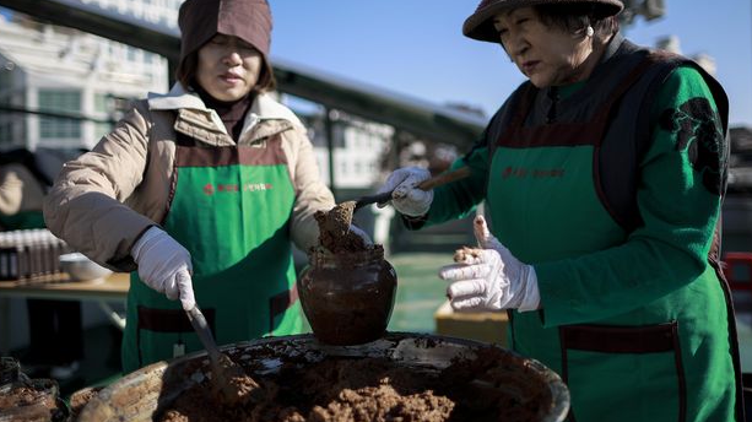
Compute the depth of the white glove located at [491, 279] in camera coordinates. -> ~132.7 centimetres
